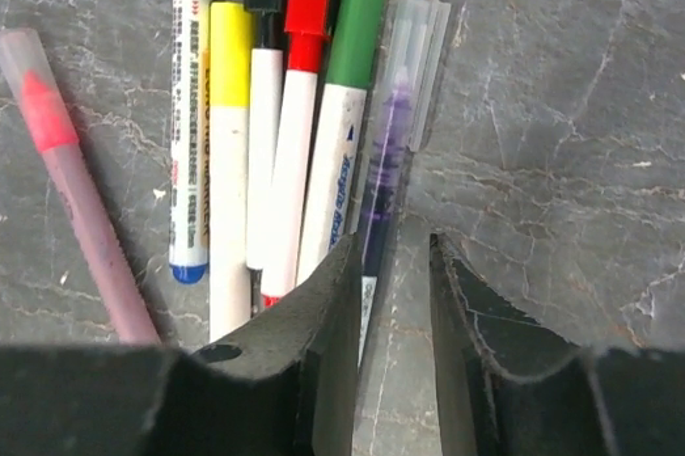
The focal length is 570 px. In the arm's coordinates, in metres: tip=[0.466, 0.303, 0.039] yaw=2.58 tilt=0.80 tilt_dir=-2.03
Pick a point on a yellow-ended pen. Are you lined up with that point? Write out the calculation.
Yellow-ended pen: at (232, 29)
Where the gripper would land, going straight down: (405, 227)
Error right in the image ≈ -0.050 m
Error up in the image ≈ 0.059 m
Image right, in the arm's axes = (cos(yaw), sin(yaw)) = (cos(2.58), sin(2.58)) = (-0.846, 0.533)
Image up, in the arm's axes = (-sin(yaw), cos(yaw)) = (-0.533, -0.846)
Move = error right × image right + error up × image up = -0.050 × (-0.846, 0.533) + 0.059 × (-0.533, -0.846) = (0.011, -0.077) m
New position = tip + move = (0.466, 0.303) + (0.011, -0.077) = (0.477, 0.226) m
Length of the move = √(0.011² + (-0.077)²) = 0.078 m
Lined up (within 0.02 m)? 0.078 ≥ 0.02, so no
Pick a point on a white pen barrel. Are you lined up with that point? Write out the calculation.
White pen barrel: at (267, 68)
Where the gripper would land, going straight down: (405, 227)
Error right in the image ≈ -0.039 m
Error up in the image ≈ 0.047 m
Image right, in the arm's axes = (cos(yaw), sin(yaw)) = (cos(2.58), sin(2.58)) = (-0.846, 0.533)
Image up, in the arm's axes = (-sin(yaw), cos(yaw)) = (-0.533, -0.846)
Move = error right × image right + error up × image up = -0.039 × (-0.846, 0.533) + 0.047 × (-0.533, -0.846) = (0.008, -0.061) m
New position = tip + move = (0.466, 0.303) + (0.008, -0.061) = (0.474, 0.242) m
Length of the move = √(0.008² + (-0.061)²) = 0.062 m
Lined up (within 0.02 m)? 0.062 ≥ 0.02, so no
